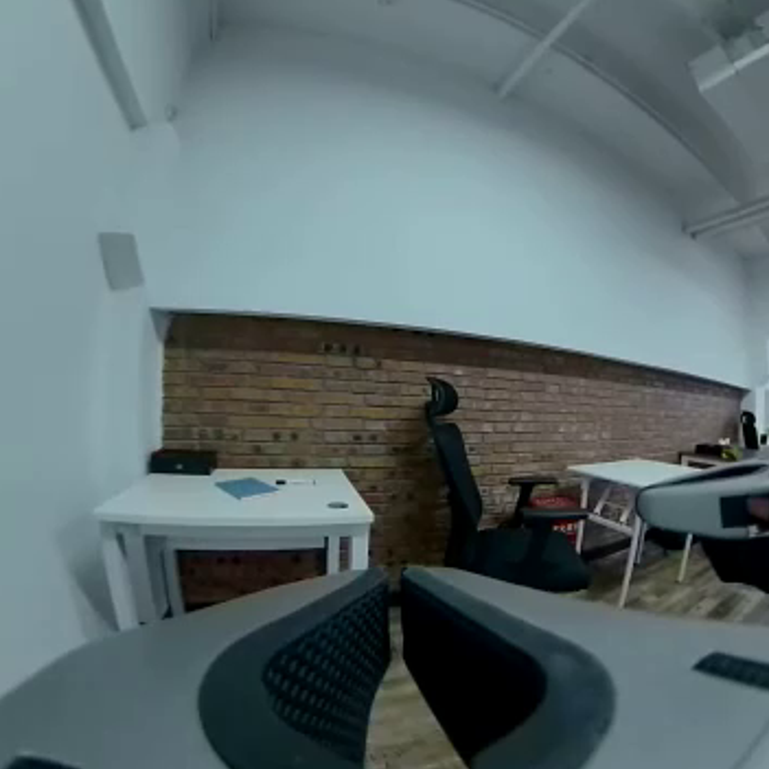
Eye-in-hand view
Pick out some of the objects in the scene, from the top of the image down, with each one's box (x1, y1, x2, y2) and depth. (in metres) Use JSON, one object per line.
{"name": "black office chair", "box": [425, 377, 589, 592], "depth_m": 1.083}
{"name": "black box", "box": [147, 449, 217, 475], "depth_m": 1.157}
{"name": "blue cloth", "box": [217, 478, 278, 500], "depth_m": 1.068}

